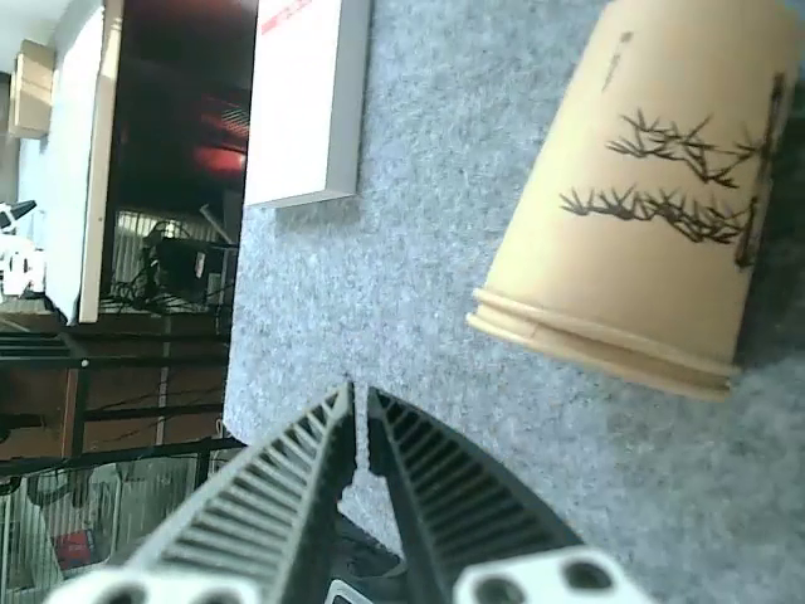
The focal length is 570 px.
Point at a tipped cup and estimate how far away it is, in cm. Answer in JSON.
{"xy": [640, 239], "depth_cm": 12.5}
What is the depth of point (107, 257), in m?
0.928
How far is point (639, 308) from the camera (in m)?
0.124
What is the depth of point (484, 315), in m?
0.144
